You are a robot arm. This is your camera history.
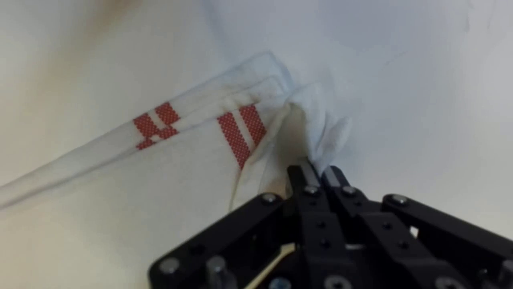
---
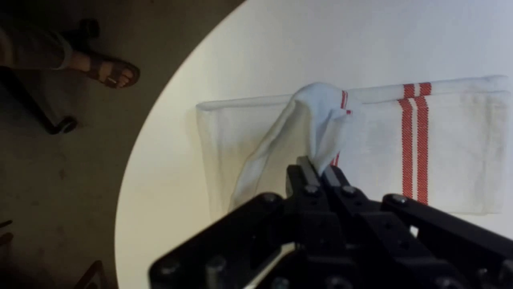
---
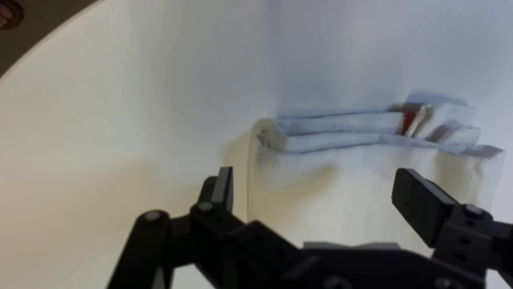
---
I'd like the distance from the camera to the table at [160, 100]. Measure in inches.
around 8.1 inches

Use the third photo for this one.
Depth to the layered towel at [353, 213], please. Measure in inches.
around 9.8 inches

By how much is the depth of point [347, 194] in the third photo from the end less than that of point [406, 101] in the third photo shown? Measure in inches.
3.2 inches

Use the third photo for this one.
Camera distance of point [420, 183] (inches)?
around 5.5 inches

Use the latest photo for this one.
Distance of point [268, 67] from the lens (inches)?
around 7.8 inches

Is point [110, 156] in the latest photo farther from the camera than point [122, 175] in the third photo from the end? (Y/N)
Y

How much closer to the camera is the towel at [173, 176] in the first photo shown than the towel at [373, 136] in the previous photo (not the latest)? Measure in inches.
4.9 inches

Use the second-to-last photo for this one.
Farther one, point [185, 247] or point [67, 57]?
point [67, 57]

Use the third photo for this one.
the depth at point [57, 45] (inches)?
around 7.5 inches

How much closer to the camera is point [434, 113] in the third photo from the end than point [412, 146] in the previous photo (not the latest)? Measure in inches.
4.2 inches

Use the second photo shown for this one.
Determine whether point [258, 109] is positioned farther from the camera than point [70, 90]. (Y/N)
N

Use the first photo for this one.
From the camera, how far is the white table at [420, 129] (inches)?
around 8.0 inches

